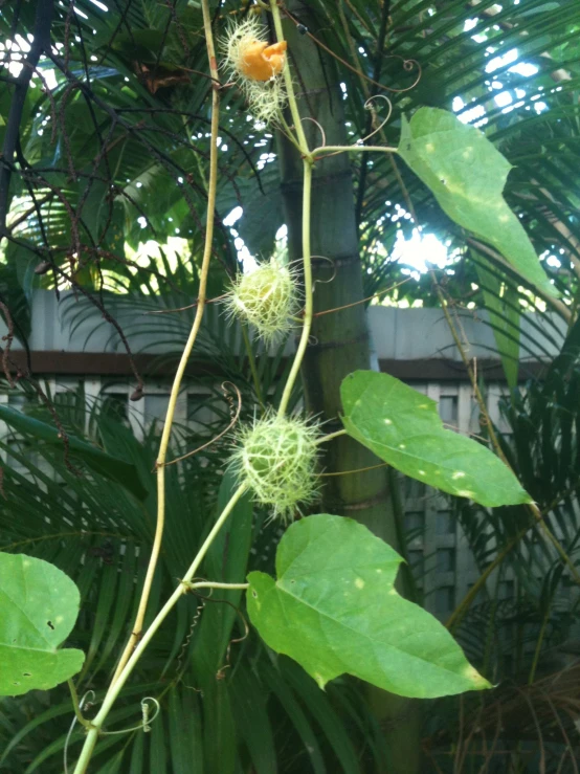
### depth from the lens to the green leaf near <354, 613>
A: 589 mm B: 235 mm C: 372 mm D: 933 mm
C

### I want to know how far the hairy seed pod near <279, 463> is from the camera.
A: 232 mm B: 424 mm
B

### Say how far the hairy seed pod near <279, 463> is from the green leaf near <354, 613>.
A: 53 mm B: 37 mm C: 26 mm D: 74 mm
D

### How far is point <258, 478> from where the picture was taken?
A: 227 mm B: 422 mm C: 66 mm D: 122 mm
B

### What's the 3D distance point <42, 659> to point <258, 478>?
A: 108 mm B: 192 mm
A

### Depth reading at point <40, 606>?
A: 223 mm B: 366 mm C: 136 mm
B

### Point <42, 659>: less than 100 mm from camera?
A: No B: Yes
A

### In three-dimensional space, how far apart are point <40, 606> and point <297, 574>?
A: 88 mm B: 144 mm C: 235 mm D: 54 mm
A

